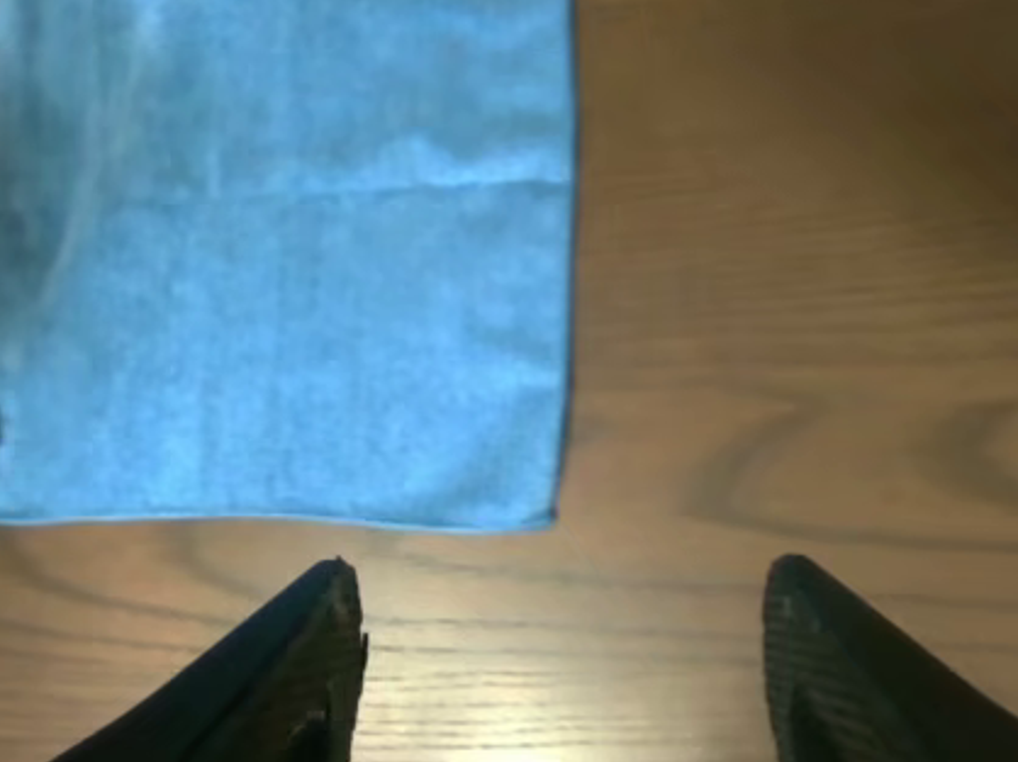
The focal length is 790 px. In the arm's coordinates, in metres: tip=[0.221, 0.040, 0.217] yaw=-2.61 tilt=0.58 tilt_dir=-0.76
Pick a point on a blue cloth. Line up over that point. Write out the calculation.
Blue cloth: at (264, 310)
Going straight down, the gripper lands at: (657, 486)
Error right in the picture ≈ -0.176 m
Error up in the picture ≈ 0.074 m
Picture right, in the arm's axes = (cos(yaw), sin(yaw)) = (cos(-2.61), sin(-2.61)) = (-0.862, -0.507)
Picture up, in the arm's axes = (-sin(yaw), cos(yaw)) = (0.507, -0.862)
Move = error right · picture right + error up · picture up = -0.176 · (-0.862, -0.507) + 0.074 · (0.507, -0.862) = (0.189, 0.025) m
Target = tip + move = (0.221, 0.040) + (0.189, 0.025) = (0.410, 0.065) m
Distance to move = √(0.189² + 0.025²) = 0.191 m
Lined up before moving (within 0.02 m)? 0.191 ≥ 0.02, so no
